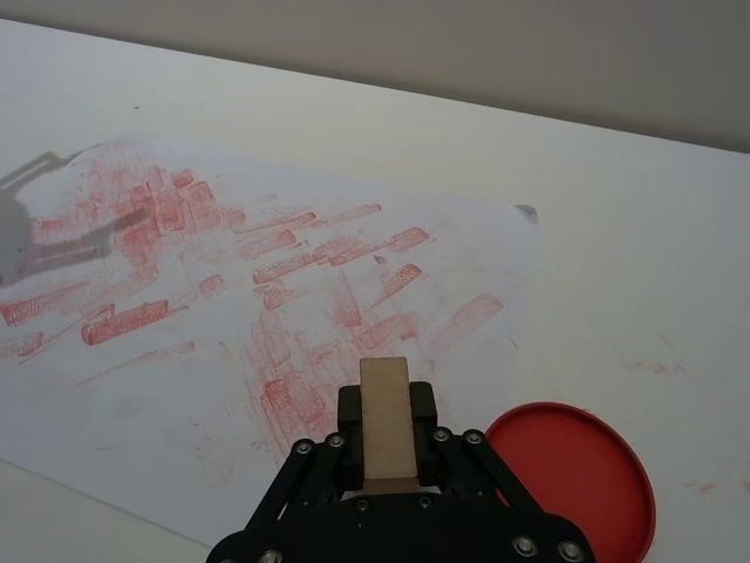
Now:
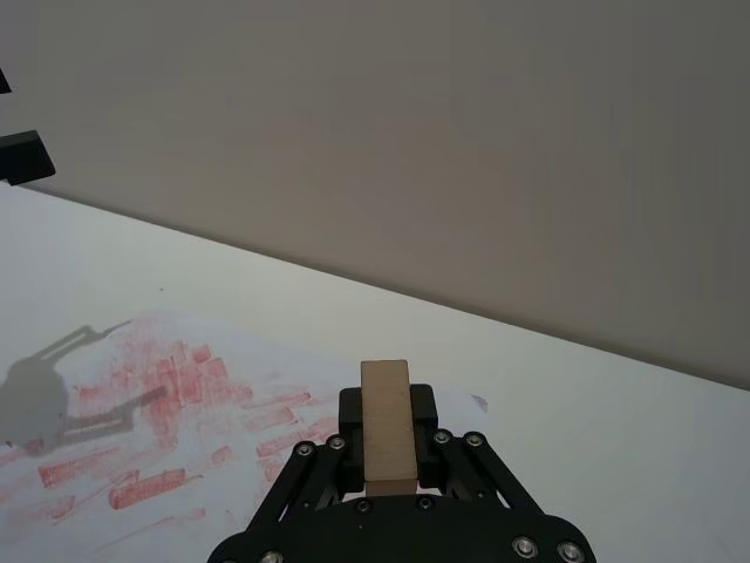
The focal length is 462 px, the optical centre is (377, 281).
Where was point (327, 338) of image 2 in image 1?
[334, 153]
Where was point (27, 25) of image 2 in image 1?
out of view
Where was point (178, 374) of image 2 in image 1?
[156, 201]
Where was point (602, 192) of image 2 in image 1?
out of view
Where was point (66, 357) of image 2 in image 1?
[27, 185]
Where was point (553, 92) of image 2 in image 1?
out of view
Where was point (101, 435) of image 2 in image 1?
[69, 269]
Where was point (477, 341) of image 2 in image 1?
[522, 149]
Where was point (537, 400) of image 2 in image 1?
[600, 211]
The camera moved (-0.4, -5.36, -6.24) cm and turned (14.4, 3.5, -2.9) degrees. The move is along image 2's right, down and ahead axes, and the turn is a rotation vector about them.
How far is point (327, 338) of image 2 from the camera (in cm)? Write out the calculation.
Match in image 1: (334, 153)
Lens distortion: small
With the camera's turn undone = (334, 153) rotated by (-14.4, -3.5, 2.9) degrees = (311, 269)
Shift in y = 269 − 338 = -69 px
Pixels from centre = 269 − 281 = -12 px
Depth = (focal length × move down − pixels from centre × move ahead) / shift = (462 × (-5.36) − (-12) × (-6.24)) / (-69) = (-2476.32 − 74.88) / (-69) = -2551.2 / (-69) = 37.0 cm
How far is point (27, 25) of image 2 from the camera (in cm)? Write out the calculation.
Match in image 1: out of view, so can't triangulate
Depth ≈ 43.1 cm
